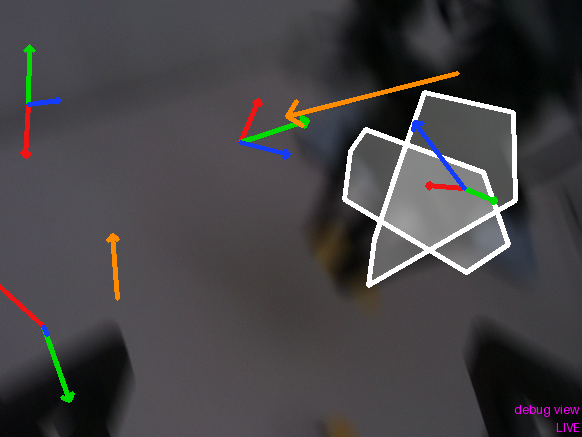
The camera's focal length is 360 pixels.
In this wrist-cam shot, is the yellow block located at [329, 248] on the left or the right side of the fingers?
Right.

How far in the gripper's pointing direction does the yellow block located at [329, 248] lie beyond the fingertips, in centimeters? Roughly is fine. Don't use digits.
Twelve centimetres.

